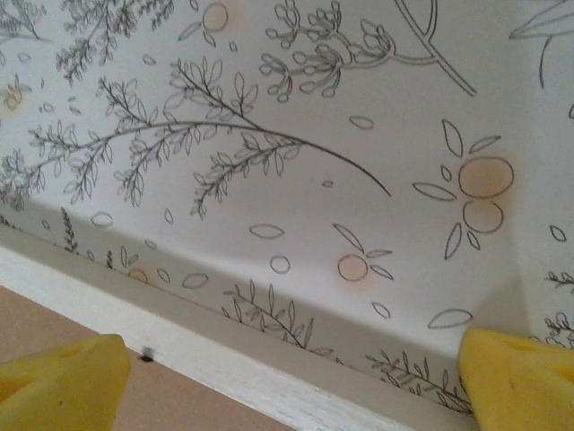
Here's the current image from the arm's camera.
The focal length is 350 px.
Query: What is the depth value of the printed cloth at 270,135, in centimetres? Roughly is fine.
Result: ~11 cm
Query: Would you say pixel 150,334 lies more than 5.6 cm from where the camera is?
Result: Yes
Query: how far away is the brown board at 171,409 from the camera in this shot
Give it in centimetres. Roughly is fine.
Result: ~13 cm
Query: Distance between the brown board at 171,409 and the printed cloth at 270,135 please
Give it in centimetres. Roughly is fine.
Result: ~10 cm
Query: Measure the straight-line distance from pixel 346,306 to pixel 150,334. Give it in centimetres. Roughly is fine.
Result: ~7 cm
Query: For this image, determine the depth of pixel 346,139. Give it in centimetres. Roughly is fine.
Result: ~10 cm
